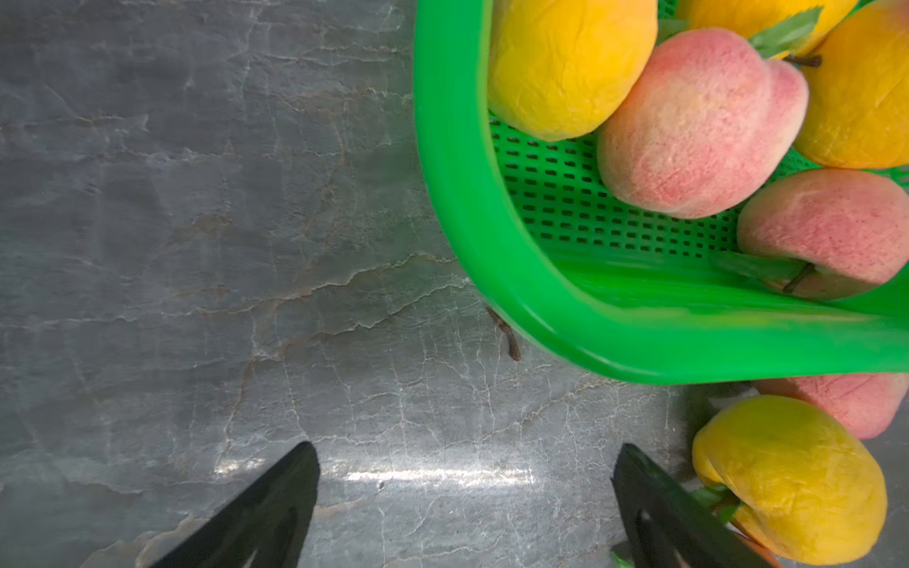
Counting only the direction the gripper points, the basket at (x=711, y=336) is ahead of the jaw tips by 8 mm.
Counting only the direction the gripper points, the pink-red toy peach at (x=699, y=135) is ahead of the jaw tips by 73 mm.
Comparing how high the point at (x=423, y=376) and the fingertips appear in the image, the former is higher.
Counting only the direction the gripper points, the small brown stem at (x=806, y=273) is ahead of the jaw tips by 103 mm.
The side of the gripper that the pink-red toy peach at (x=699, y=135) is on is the right.
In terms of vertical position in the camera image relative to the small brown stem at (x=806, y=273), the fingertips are further down.
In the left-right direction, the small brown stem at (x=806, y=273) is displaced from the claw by 200 mm right.
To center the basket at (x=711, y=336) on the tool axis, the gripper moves 68 mm right and 37 mm up.
